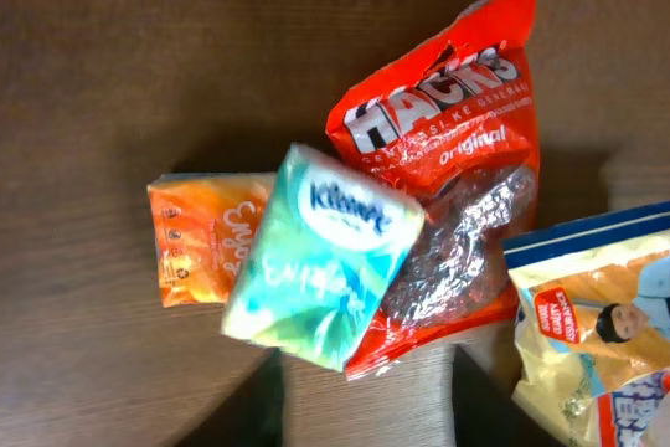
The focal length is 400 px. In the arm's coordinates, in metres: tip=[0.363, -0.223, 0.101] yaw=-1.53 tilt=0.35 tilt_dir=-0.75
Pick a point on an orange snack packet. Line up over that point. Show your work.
Orange snack packet: at (209, 206)
Where the gripper would land: (333, 290)
Gap right in the image ≈ -0.043 m
Gap up in the image ≈ 0.028 m
Image right, in the arm's axes = (cos(yaw), sin(yaw)) = (cos(-1.53), sin(-1.53)) = (0.041, -0.999)
Image up, in the arm's axes = (-sin(yaw), cos(yaw)) = (0.999, 0.041)
Move = gap right × image right + gap up × image up = -0.043 × (0.041, -0.999) + 0.028 × (0.999, 0.041) = (0.026, 0.044) m
Goal = tip + move = (0.363, -0.223) + (0.026, 0.044) = (0.389, -0.179) m
Length of the move = √(0.026² + 0.044²) = 0.051 m
Lined up before the move (within 0.02 m)? 0.051 ≥ 0.02, so no
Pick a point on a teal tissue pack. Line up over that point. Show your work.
Teal tissue pack: at (340, 225)
Where the gripper would land: (333, 290)
Gap right in the image ≈ 0.002 m
Gap up in the image ≈ 0.024 m
Image right, in the arm's axes = (cos(yaw), sin(yaw)) = (cos(-1.53), sin(-1.53)) = (0.041, -0.999)
Image up, in the arm's axes = (-sin(yaw), cos(yaw)) = (0.999, 0.041)
Move = gap right × image right + gap up × image up = 0.002 × (0.041, -0.999) + 0.024 × (0.999, 0.041) = (0.024, -0.001) m
Goal = tip + move = (0.363, -0.223) + (0.024, -0.001) = (0.387, -0.224) m
Length of the move = √(0.024² + (-0.001)²) = 0.024 m
Lined up before the move (within 0.02 m)? 0.024 ≥ 0.02, so no
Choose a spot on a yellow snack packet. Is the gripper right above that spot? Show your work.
Yellow snack packet: at (630, 275)
Where the gripper would land: (333, 290)
Gap right in the image ≈ 0.138 m
Gap up in the image ≈ -0.007 m (measured in the arm's xy plane; from this camera angle, the point appears above the landing spot)
Image right, in the arm's axes = (cos(yaw), sin(yaw)) = (cos(-1.53), sin(-1.53)) = (0.041, -0.999)
Image up, in the arm's axes = (-sin(yaw), cos(yaw)) = (0.999, 0.041)
Move = gap right × image right + gap up × image up = 0.138 × (0.041, -0.999) + (-0.007) × (0.999, 0.041) = (-0.001, -0.138) m
Goal = tip + move = (0.363, -0.223) + (-0.001, -0.138) = (0.362, -0.361) m
Length of the move = √((-0.001)² + (-0.138)²) = 0.138 m
Lined up (within 0.02 m)? 0.138 ≥ 0.02, so no
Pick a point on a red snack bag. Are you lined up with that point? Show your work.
Red snack bag: at (432, 124)
Where the gripper would land: (333, 290)
Gap right in the image ≈ 0.043 m
Gap up in the image ≈ 0.058 m
Image right, in the arm's axes = (cos(yaw), sin(yaw)) = (cos(-1.53), sin(-1.53)) = (0.041, -0.999)
Image up, in the arm's axes = (-sin(yaw), cos(yaw)) = (0.999, 0.041)
Move = gap right × image right + gap up × image up = 0.043 × (0.041, -0.999) + 0.058 × (0.999, 0.041) = (0.060, -0.041) m
Goal = tip + move = (0.363, -0.223) + (0.060, -0.041) = (0.423, -0.264) m
Length of the move = √(0.060² + (-0.041)²) = 0.073 m
Lined up (within 0.02 m)? 0.073 ≥ 0.02, so no
